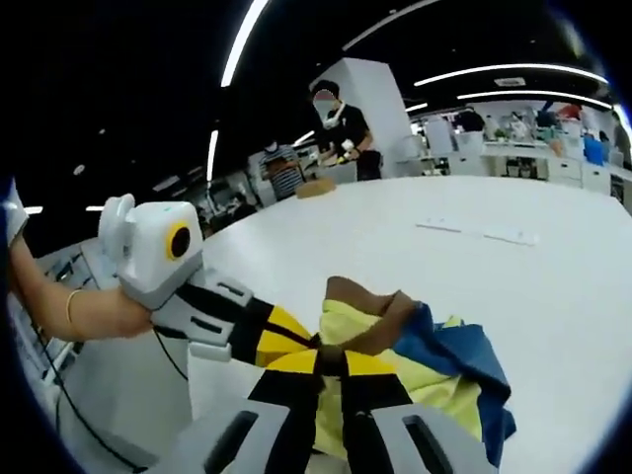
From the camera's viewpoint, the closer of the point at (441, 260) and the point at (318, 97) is the point at (441, 260).
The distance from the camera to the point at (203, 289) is 155 mm.
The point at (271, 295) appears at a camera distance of 400 mm.
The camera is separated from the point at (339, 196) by 1118 mm.
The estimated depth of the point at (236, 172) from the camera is 4906 mm.
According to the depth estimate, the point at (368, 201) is 808 mm from the camera.
